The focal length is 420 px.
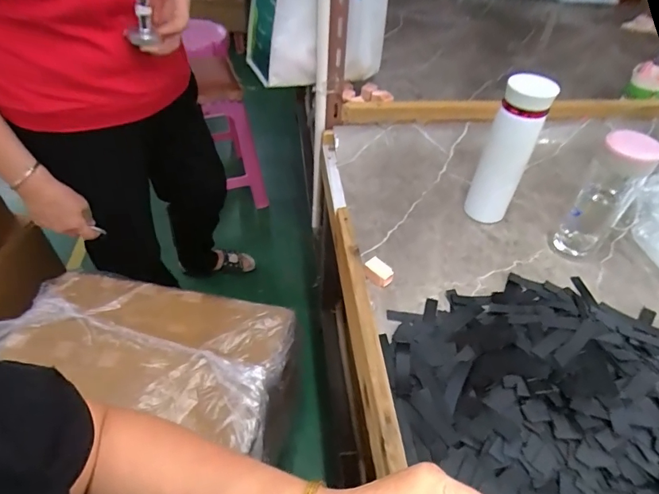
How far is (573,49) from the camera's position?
116.3cm

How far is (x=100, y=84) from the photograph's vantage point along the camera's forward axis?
63.2cm

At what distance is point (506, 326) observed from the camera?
491mm

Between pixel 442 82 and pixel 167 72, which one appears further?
pixel 442 82

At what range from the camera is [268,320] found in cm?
76.1

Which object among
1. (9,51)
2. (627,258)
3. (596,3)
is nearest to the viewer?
(9,51)

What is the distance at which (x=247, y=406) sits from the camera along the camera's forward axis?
650 millimetres

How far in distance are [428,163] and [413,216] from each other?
16.3 cm

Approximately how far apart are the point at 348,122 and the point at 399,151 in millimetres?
120

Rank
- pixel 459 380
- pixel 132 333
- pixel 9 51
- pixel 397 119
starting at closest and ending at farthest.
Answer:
pixel 459 380 < pixel 9 51 < pixel 132 333 < pixel 397 119

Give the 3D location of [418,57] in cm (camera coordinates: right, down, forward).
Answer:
(23.6, -50.1, 111.9)

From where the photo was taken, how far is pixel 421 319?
0.545 meters

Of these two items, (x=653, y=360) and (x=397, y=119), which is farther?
(x=397, y=119)

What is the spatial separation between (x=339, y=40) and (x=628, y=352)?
63.3 cm

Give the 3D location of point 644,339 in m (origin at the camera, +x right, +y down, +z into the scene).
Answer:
(0.399, 0.117, 0.535)

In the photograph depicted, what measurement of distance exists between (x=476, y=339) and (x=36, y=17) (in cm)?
67.6

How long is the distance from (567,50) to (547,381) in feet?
3.604

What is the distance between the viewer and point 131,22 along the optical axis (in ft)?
1.970

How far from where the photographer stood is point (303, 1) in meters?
0.662

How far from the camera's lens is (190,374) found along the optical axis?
2.212 ft

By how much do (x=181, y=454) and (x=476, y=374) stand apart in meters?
0.304

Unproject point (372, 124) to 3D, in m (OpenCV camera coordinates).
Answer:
(0.085, -0.242, 0.839)

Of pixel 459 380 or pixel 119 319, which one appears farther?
pixel 119 319
